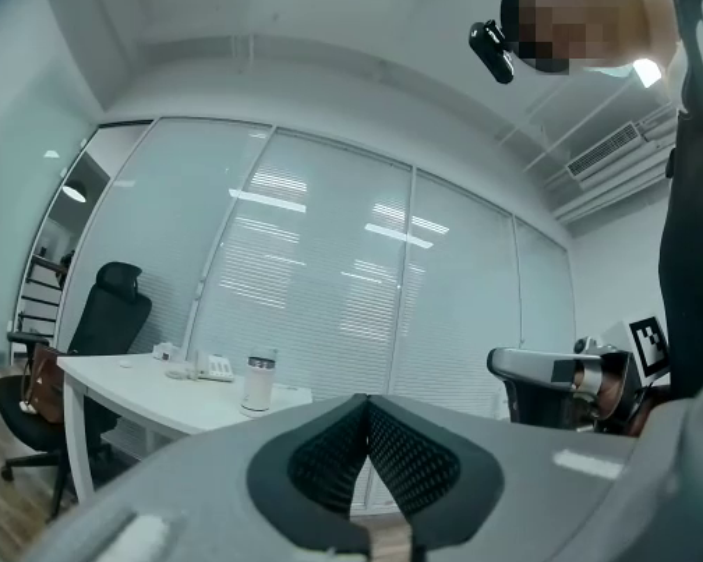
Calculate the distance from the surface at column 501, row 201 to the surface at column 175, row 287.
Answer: approximately 2.68 m
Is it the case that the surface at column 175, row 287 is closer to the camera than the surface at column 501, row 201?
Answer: yes
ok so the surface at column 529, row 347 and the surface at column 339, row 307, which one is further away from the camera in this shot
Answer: the surface at column 529, row 347
